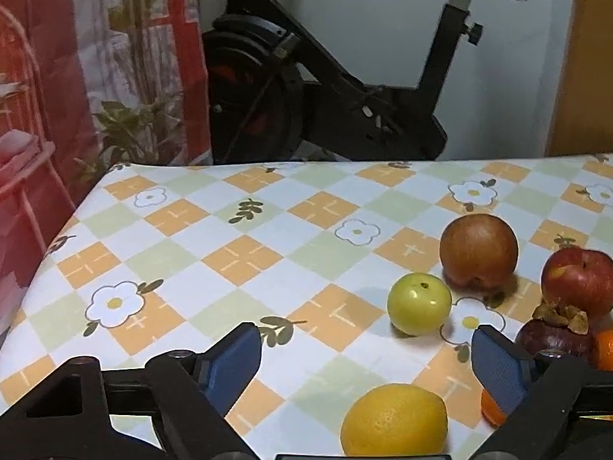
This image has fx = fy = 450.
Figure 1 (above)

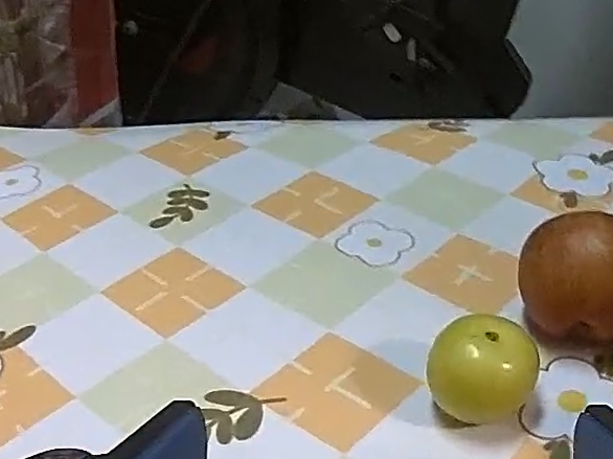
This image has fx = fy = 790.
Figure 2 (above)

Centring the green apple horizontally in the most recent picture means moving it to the left.
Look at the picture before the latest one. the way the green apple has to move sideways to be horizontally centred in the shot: left.
